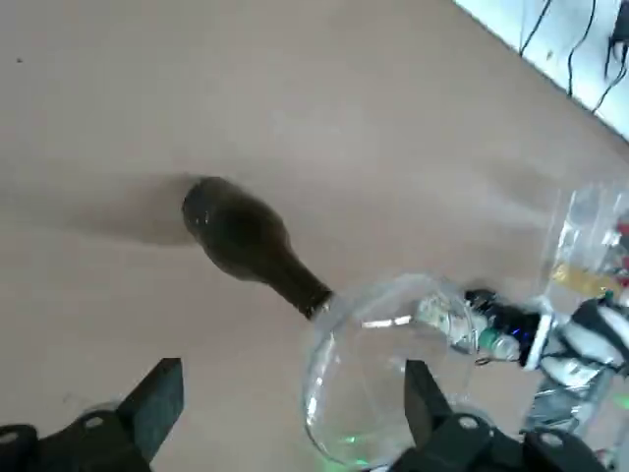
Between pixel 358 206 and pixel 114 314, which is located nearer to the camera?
pixel 114 314

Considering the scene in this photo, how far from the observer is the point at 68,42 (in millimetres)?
378

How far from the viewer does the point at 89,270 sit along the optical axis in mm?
455

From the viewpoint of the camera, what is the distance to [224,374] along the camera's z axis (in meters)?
0.60

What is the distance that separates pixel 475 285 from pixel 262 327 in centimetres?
52.0

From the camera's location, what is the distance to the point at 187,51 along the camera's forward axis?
433 millimetres

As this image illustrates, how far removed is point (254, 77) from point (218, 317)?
336 mm

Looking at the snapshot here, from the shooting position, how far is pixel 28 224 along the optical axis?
40.9 cm

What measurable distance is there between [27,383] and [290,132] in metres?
0.46

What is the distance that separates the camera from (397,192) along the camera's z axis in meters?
0.66

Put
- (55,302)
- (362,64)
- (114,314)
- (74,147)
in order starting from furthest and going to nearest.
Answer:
(362,64) > (114,314) > (55,302) > (74,147)

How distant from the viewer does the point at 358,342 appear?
201 mm

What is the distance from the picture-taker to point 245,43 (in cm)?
46.2

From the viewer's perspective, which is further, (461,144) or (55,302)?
(461,144)

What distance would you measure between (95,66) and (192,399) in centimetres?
46.9

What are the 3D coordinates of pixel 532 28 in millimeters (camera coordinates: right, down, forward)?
(398, -394, 697)

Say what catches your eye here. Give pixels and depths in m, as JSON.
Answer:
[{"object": "funnel", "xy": [378, 364], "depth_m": 0.211}]

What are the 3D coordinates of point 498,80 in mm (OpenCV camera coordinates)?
(337, -298, 698)
